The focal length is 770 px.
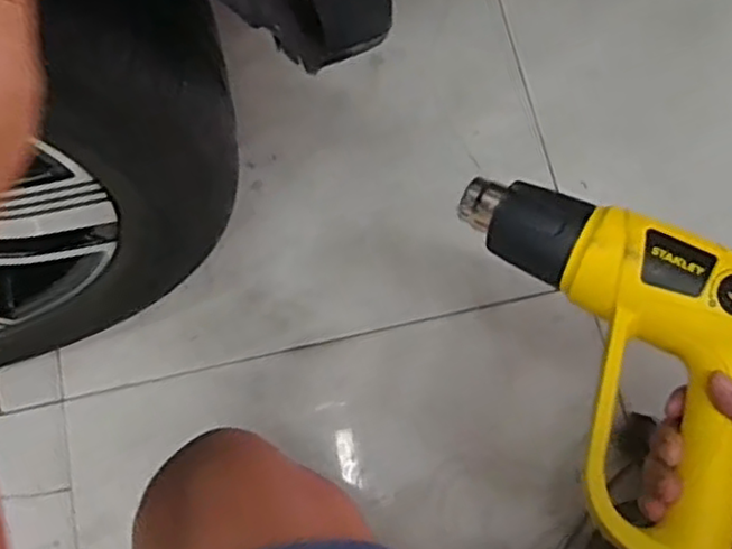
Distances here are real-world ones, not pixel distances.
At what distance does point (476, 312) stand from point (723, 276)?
454mm

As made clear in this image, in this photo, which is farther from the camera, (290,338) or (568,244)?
(290,338)

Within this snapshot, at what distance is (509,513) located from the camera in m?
0.829

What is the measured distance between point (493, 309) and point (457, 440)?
0.155m

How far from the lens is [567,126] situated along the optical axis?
940 mm

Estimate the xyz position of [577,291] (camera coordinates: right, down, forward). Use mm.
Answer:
(139, 11, 497)

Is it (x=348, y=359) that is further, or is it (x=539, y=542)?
(x=348, y=359)

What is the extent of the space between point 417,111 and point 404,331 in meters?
0.264

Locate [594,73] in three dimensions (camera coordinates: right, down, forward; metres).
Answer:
(0.293, -0.257, 0.963)

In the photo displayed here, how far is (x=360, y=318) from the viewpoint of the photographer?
2.968 ft

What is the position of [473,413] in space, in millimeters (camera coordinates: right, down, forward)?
(124, 159, 873)

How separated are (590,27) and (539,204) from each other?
1.895ft

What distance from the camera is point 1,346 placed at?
660 millimetres

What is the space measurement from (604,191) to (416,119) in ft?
0.787

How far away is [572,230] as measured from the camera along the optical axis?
0.489 m

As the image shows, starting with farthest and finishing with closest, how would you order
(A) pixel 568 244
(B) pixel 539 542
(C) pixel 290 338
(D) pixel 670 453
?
(C) pixel 290 338
(B) pixel 539 542
(A) pixel 568 244
(D) pixel 670 453

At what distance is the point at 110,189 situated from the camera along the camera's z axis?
577mm

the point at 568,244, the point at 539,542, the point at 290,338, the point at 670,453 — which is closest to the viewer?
the point at 670,453

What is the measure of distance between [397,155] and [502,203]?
418 mm

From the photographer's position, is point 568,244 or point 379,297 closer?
point 568,244

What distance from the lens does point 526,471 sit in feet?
2.757

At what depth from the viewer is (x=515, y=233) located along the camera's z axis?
51.2 cm

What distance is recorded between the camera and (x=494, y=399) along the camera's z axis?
871 mm
